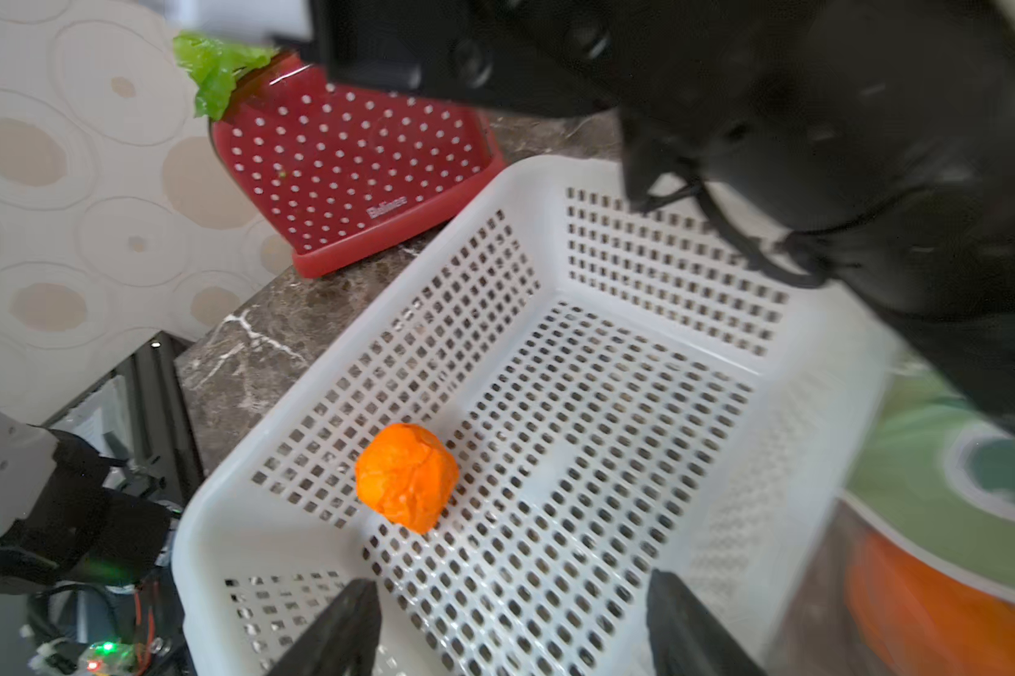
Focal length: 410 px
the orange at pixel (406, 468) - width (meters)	0.063
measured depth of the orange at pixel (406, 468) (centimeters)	26.3
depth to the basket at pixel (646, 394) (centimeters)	30.3
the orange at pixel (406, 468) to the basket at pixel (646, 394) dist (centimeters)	17.7
